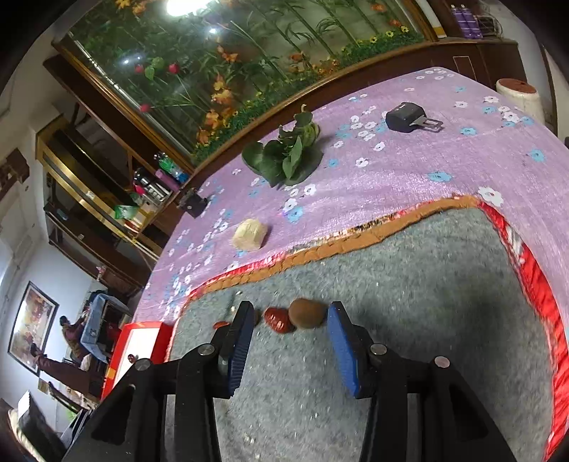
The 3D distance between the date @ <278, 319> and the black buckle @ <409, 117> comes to 29.5 cm.
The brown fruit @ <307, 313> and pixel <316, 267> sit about 5.2 cm from each other.
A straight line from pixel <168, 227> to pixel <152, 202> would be 29.7 cm long.
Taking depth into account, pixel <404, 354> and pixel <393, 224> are 10.0 cm apart.
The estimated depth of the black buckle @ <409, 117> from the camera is 21.8 cm.
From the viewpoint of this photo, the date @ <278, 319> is 17.2 cm away.
